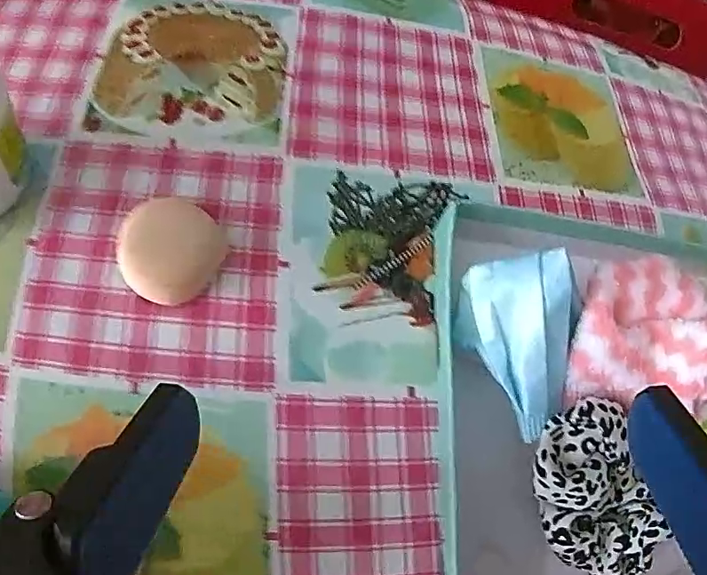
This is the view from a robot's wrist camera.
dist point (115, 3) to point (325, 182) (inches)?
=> Roughly 7.6 inches in a straight line.
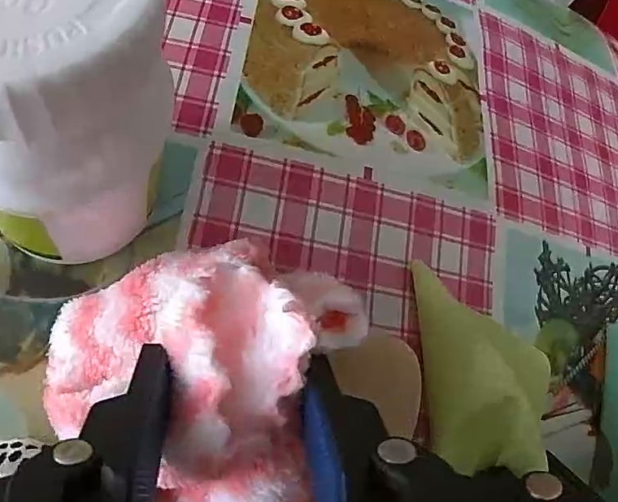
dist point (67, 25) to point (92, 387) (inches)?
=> Roughly 3.2 inches in a straight line.
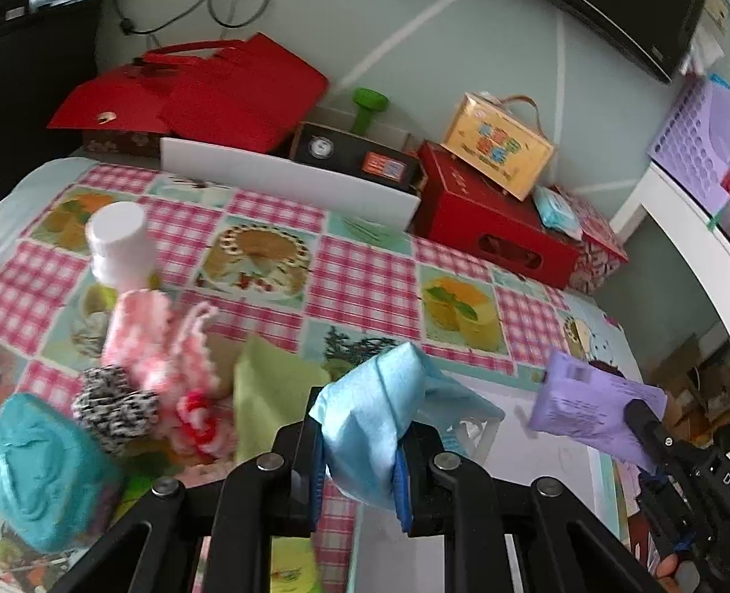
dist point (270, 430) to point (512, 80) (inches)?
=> Roughly 30.5 inches in a straight line.
